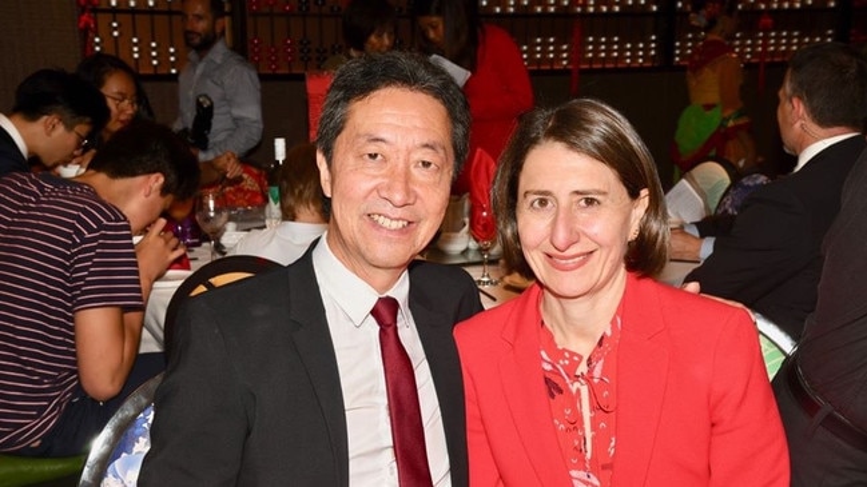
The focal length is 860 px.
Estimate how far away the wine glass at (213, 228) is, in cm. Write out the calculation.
Edges: (201, 191), (226, 253)
Real size ≈ 25.6 cm
Size in the image = √((226 − 201)² + (253 − 191)²) = 67 px
Distance = focal length × real size / size in the image = 860 × 25.6 / 67 = 328.6 cm
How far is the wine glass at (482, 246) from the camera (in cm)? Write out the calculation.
Edges: (481, 210), (486, 287)
Real size ≈ 27.0 cm
Size in the image = √((486 − 481)² + (287 − 210)²) = 77 px
Distance = focal length × real size / size in the image = 860 × 27.0 / 77 = 301.6 cm
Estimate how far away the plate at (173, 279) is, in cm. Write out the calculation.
Edges: (153, 287), (192, 270)
Real size ≈ 14.4 cm
Size in the image = √((192 − 153)² + (287 − 270)²) = 43 px
Distance = focal length × real size / size in the image = 860 × 14.4 / 43 = 288.0 cm
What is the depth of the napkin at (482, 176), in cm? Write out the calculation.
Edges: (486, 151), (477, 202)
Real size ≈ 18.8 cm
Size in the image = √((486 − 477)² + (202 − 151)²) = 52 px
Distance = focal length × real size / size in the image = 860 × 18.8 / 52 = 310.9 cm
